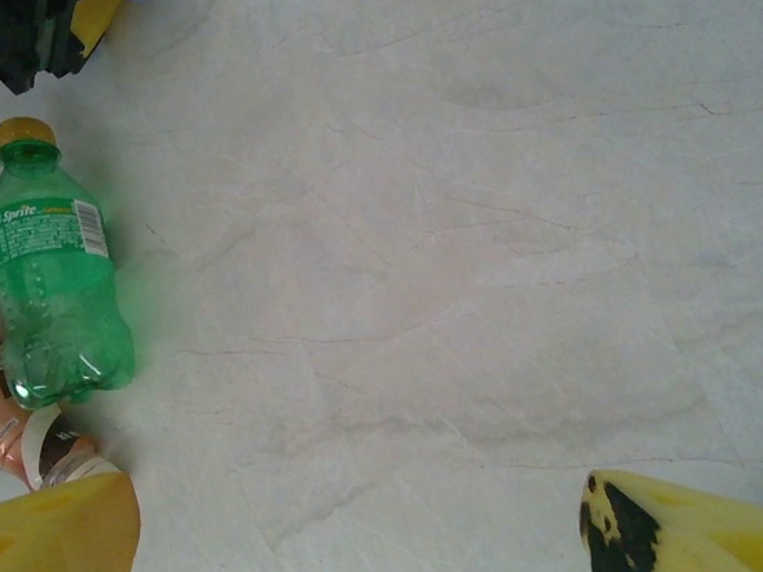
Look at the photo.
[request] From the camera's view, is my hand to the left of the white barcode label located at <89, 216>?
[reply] No.
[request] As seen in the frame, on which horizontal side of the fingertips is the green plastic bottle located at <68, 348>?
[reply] Left.
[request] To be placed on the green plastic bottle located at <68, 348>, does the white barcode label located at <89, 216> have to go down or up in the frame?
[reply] Down.
